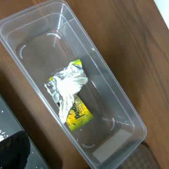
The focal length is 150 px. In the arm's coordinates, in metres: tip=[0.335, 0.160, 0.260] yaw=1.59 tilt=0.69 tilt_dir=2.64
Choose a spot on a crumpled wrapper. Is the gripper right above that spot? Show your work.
Crumpled wrapper: pixel (68, 94)
Spot straight below the gripper: (54, 114)
Error right in the picture ≈ 0.027 m
Error up in the picture ≈ 0.041 m
Picture right, in the arm's axes = (cos(yaw), sin(yaw)) = (cos(1.59), sin(1.59)) = (-0.019, 1.000)
Picture up, in the arm's axes = (-sin(yaw), cos(yaw)) = (-1.000, -0.019)
Move = error right × picture right + error up × picture up = 0.027 × (-0.019, 1.000) + 0.041 × (-1.000, -0.019) = (-0.042, 0.026) m
New position = tip + move = (0.335, 0.160) + (-0.042, 0.026) = (0.293, 0.186) m
Length of the move = √((-0.042)² + 0.026²) = 0.049 m
Lined up (within 0.02 m)? 0.049 ≥ 0.02, so no
